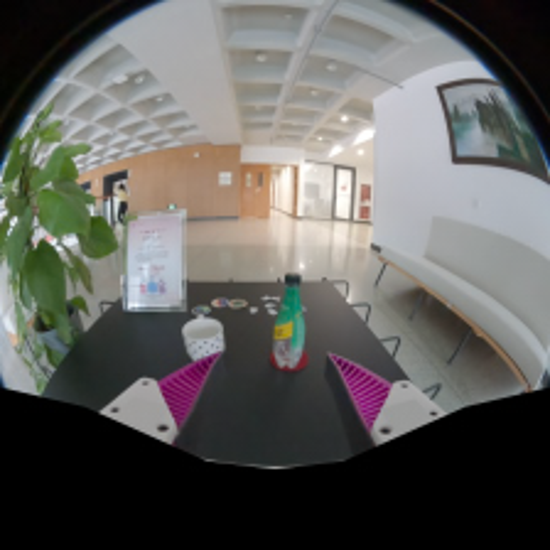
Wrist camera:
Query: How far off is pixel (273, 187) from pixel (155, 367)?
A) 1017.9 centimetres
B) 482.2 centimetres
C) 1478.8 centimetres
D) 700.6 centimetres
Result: D
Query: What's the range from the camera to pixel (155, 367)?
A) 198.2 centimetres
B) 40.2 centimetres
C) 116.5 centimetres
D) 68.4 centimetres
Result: B
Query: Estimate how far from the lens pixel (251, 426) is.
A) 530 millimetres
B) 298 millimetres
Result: B
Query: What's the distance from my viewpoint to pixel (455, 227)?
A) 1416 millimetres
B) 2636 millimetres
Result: A
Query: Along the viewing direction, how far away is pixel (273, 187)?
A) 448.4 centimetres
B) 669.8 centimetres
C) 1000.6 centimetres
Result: B
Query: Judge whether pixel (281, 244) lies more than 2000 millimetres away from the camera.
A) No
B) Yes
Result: B
